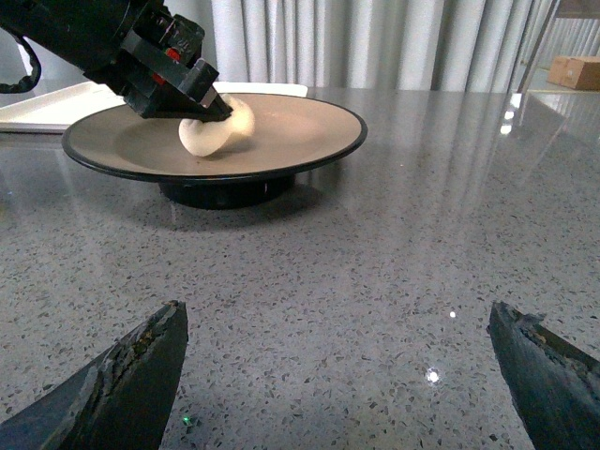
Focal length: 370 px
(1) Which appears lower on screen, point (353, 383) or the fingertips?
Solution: point (353, 383)
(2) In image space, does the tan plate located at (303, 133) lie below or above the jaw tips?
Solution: above
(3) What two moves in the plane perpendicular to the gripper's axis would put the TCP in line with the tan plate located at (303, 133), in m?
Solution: left: 0.006 meters, down: 0.023 meters
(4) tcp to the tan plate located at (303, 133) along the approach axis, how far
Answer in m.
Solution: 0.255 meters
